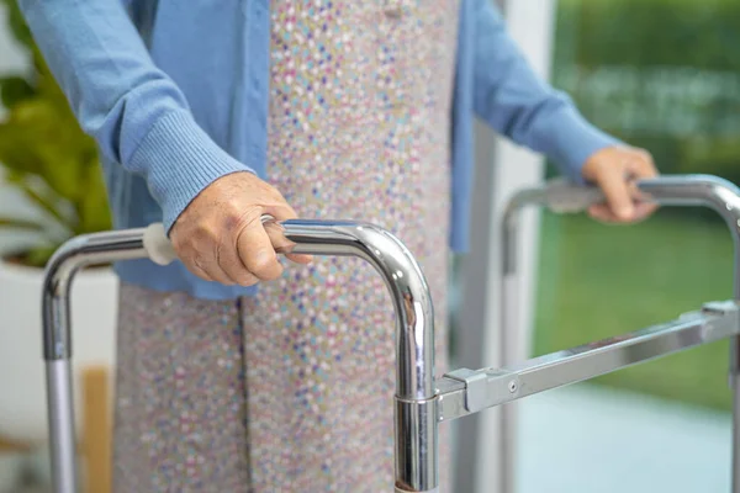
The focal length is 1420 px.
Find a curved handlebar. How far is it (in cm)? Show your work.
Location: (306, 242)
Edge pixels: (51, 260), (428, 297)
Apparent size = sqrt((428 - 51)^2 + (297 - 260)^2) = 379 px
True size: about 28.0 cm
Depth = focal length * true size / apparent size = 1420 * 28.0 / 379 = 104.9 cm
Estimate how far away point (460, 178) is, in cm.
153.4
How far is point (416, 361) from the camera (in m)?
1.03
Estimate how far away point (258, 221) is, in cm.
107.1
